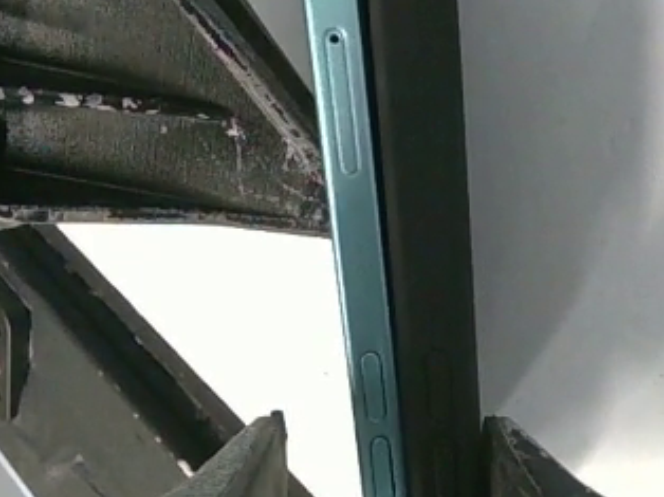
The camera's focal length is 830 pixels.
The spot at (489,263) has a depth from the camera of 17.7 centimetres.
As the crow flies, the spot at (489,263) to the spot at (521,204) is 1.6 centimetres.
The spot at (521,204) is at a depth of 16.8 centimetres.
